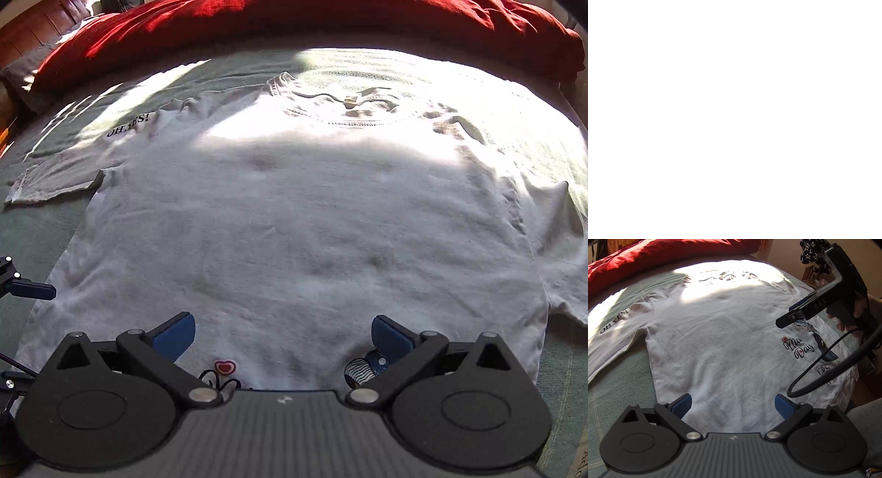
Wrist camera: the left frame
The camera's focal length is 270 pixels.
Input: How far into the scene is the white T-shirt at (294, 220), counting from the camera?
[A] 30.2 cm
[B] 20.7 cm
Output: B
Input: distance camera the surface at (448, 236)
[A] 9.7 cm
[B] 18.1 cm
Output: B
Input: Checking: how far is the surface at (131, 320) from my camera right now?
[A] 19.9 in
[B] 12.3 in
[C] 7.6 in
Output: C
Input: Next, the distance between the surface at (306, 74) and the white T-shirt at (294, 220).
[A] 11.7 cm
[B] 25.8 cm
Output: B
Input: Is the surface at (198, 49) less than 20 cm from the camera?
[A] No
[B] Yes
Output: A
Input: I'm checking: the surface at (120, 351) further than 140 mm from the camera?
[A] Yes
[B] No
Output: B
